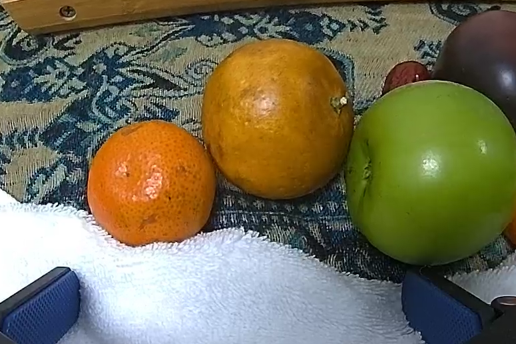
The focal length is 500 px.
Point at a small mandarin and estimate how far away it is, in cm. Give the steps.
Location: (150, 183)
Endpoints: (87, 189), (216, 175)
Apparent span = √((216 - 87)² + (189 - 175)²) = 130 px
True span ≈ 4.1 cm
Depth = focal length × true span / apparent span = 500 × 4.1 / 130 = 15.8 cm
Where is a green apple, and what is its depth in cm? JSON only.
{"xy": [433, 173], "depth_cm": 12.8}
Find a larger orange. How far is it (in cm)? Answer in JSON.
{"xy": [277, 119], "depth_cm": 14.6}
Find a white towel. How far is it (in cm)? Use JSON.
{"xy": [180, 319], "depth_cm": 13.6}
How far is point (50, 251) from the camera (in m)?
0.150
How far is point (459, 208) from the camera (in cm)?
12.7
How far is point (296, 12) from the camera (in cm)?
23.7
